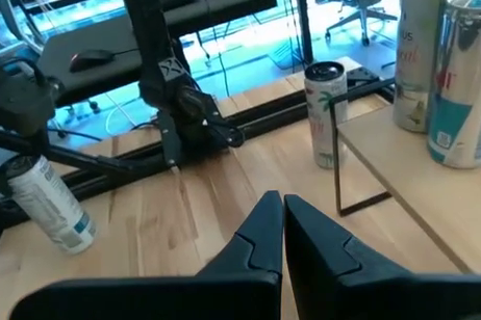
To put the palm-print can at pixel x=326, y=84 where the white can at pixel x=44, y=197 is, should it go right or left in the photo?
left
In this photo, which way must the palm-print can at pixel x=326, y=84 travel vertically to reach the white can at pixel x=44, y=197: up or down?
down
